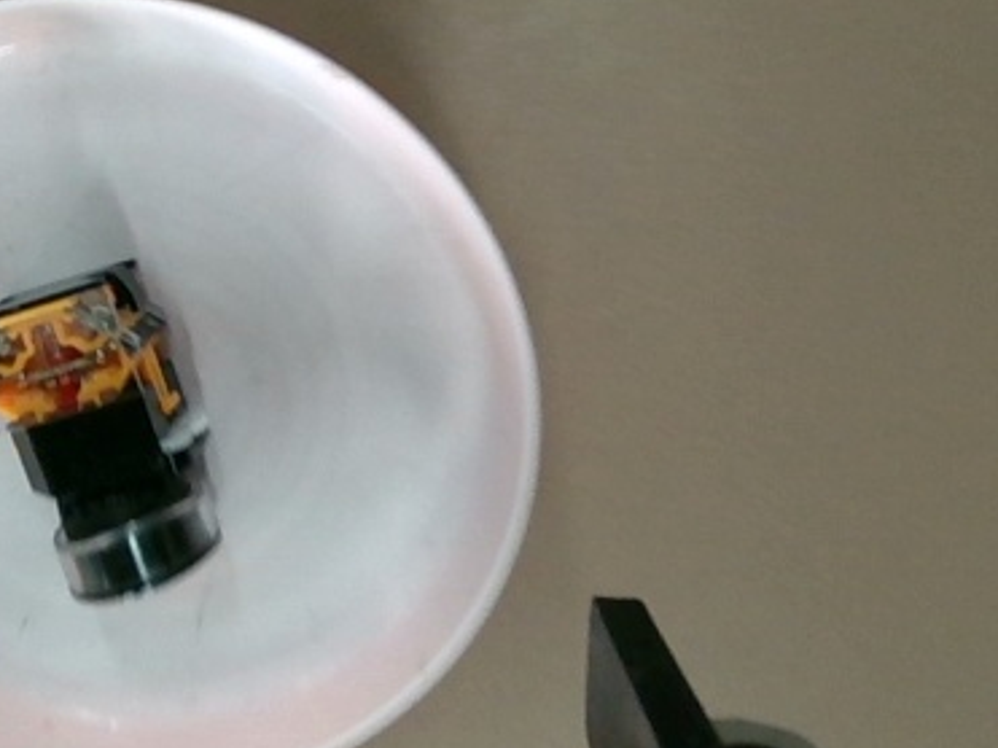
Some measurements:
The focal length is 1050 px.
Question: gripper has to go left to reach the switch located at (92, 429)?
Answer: Yes.

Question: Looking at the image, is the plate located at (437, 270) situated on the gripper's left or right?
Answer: right

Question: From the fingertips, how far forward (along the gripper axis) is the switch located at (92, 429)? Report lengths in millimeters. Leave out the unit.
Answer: 51

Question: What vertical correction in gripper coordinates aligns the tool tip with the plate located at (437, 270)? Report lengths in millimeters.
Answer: 46 up

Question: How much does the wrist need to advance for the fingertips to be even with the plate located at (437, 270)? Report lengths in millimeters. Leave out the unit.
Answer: 68

